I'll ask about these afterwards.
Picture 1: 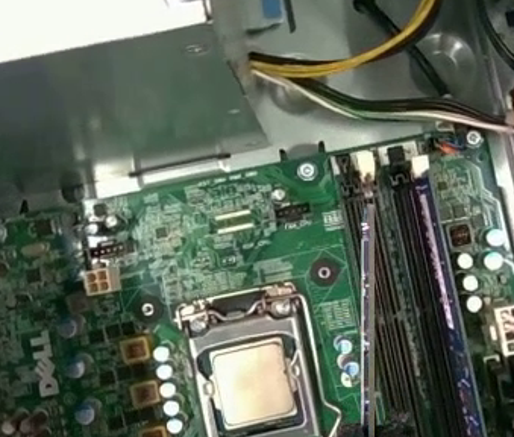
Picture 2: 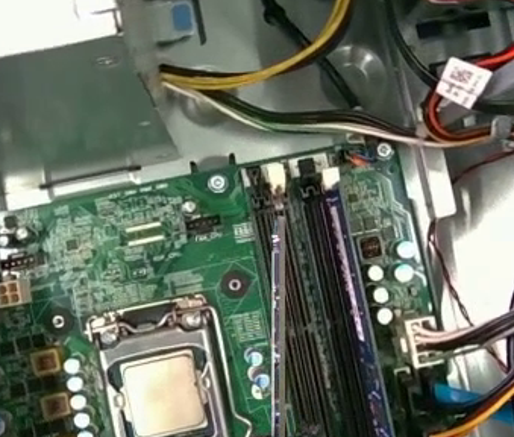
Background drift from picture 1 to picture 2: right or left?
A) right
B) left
B) left
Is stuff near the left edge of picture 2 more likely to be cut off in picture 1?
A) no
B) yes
A) no
